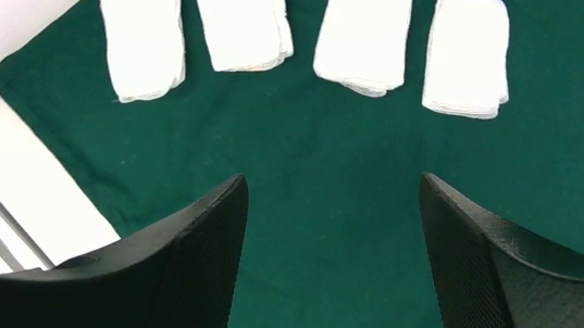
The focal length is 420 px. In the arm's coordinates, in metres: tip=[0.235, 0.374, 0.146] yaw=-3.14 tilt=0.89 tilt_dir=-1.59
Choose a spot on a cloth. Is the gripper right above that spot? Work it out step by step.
Cloth: at (466, 78)
Spot straight below the gripper: (331, 166)
Gap right in the image ≈ 0.082 m
Gap up in the image ≈ 0.055 m
Image right, in the arm's axes = (cos(yaw), sin(yaw)) = (cos(-3.14), sin(-3.14)) = (-1.000, -0.002)
Image up, in the arm's axes = (-sin(yaw), cos(yaw)) = (0.002, -1.000)
Move = gap right · image right + gap up · image up = 0.082 · (-1.000, -0.002) + 0.055 · (0.002, -1.000) = (-0.082, -0.055) m
Target = tip + move = (0.235, 0.374) + (-0.082, -0.055) = (0.153, 0.319) m
Length of the move = √((-0.082)² + (-0.055)²) = 0.099 m
Lined up (within 0.02 m)? 0.099 ≥ 0.02, so no
